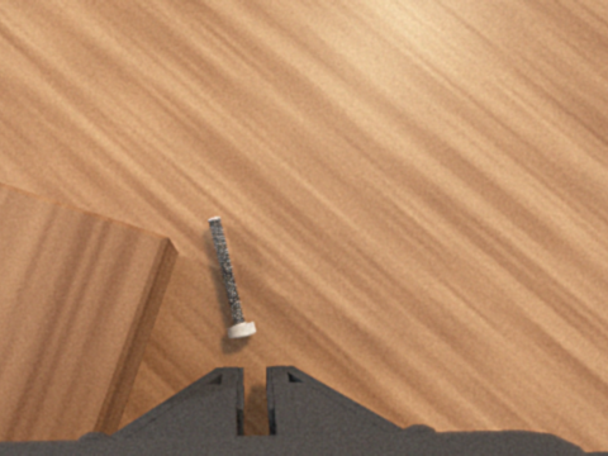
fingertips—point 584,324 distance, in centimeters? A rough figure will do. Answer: Looks like 7 centimeters.
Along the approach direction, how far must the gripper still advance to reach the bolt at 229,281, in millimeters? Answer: 8 millimeters in the pointing direction.
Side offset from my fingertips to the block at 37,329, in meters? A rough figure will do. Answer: 0.04 meters left or so.
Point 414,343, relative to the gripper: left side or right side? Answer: Pretty sure it's right.
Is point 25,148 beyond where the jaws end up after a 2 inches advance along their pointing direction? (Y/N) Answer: N
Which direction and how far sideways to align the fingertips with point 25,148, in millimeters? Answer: Maybe 51 millimeters left.
